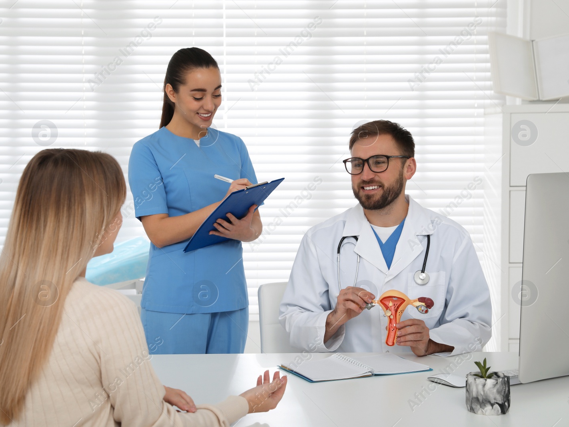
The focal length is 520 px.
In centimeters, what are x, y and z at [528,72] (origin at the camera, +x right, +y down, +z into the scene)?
(141, -81, 297)

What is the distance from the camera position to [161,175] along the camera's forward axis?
204cm

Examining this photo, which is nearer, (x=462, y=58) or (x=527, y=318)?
(x=527, y=318)

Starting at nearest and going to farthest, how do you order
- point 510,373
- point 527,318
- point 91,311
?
point 91,311 < point 527,318 < point 510,373

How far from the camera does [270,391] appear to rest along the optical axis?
1154 mm

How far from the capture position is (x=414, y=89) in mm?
3271

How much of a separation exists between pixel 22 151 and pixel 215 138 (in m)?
1.71

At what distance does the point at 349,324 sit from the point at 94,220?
113cm

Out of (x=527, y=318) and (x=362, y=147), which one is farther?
(x=362, y=147)

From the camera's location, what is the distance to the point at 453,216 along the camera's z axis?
3311 mm

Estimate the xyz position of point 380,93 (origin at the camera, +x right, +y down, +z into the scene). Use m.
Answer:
(0.61, -0.76, 3.27)

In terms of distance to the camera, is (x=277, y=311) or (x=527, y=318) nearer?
(x=527, y=318)

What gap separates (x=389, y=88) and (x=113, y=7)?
179 centimetres

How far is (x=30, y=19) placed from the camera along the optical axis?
3.20m

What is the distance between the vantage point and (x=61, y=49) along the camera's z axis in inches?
126

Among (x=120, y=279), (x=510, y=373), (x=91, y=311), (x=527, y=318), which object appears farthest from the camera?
(x=120, y=279)

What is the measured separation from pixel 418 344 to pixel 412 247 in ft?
1.43

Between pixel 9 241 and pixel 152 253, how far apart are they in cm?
116

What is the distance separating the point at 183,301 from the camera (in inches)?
78.2

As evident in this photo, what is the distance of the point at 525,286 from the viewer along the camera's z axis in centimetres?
113

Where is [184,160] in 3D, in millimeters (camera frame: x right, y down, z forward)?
(-400, -210, 2057)

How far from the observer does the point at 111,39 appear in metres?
3.21

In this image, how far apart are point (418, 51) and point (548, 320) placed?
249 cm
